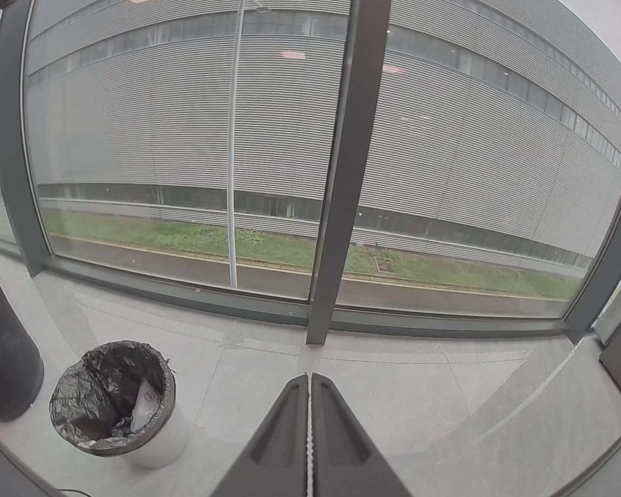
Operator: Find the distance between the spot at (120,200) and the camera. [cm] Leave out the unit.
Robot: 72.2
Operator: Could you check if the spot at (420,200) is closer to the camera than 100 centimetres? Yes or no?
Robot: Yes
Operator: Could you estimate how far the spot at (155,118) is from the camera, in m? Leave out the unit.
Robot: 0.598
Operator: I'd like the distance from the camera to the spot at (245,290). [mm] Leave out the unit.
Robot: 875
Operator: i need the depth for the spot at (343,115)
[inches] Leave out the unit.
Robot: 18.0
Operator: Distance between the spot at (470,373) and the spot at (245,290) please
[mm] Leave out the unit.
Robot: 906
